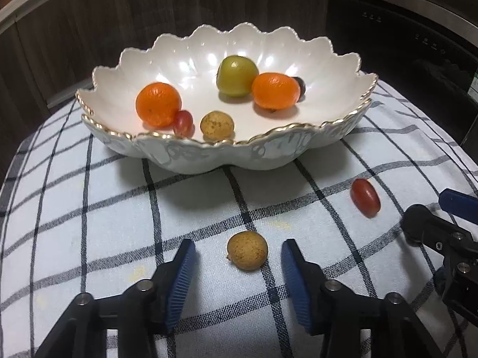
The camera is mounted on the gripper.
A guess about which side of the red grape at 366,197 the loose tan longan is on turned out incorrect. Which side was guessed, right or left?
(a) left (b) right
b
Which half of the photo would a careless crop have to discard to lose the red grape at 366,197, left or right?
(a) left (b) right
b
